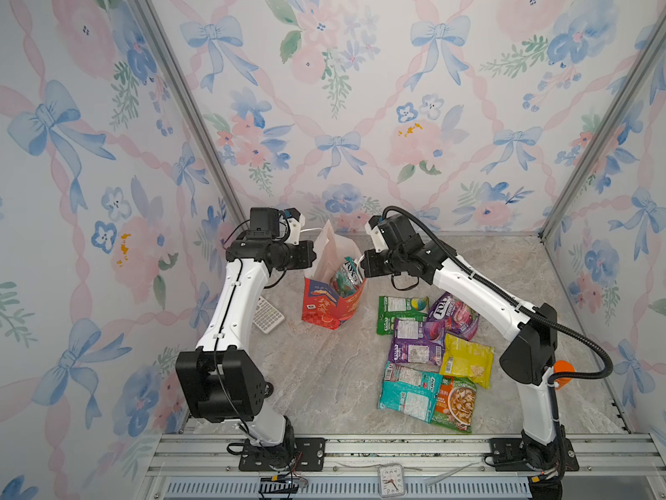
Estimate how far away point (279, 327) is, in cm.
97.4
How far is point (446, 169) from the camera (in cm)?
105.6
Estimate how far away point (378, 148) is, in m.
1.002
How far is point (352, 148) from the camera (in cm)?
100.0
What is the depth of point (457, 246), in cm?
119.6
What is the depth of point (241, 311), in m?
0.488
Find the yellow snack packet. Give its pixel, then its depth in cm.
(459, 353), 88.5 cm
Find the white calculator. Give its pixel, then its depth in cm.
(267, 317), 98.0 cm
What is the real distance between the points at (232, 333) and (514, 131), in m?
0.955
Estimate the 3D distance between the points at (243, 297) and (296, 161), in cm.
66.6
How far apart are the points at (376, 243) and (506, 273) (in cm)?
59.5
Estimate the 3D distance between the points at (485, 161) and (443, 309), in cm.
51.1
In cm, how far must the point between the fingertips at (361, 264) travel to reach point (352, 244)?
6.1
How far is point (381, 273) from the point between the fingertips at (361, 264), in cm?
10.5
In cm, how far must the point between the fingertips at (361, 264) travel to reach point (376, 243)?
10.8
